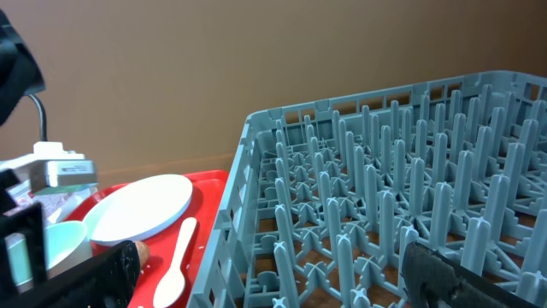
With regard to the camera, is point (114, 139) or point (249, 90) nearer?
point (249, 90)

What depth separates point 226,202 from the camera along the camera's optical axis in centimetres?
28.5

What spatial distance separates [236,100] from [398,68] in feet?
1.107

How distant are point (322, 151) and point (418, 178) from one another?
0.211 meters

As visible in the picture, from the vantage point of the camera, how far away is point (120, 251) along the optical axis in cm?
8.3

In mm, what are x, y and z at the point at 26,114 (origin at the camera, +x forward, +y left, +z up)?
(650, 579, 92)

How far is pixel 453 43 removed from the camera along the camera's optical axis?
20.60 inches

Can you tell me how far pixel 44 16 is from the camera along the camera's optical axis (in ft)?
1.817

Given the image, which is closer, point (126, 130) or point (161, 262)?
point (161, 262)

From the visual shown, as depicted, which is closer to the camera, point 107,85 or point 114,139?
point 107,85

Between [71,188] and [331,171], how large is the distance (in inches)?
13.77

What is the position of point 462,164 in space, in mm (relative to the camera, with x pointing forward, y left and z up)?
(316, -220, -13)

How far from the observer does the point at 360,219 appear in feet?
1.156

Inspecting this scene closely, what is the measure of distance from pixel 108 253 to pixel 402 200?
366 millimetres

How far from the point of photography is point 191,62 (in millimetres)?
573

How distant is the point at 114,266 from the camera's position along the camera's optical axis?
0.080 meters

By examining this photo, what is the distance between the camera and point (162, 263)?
35.9 centimetres

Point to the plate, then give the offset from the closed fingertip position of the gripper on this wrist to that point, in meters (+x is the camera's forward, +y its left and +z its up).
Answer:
[140, 206], offset (0.402, 0.234, -0.061)
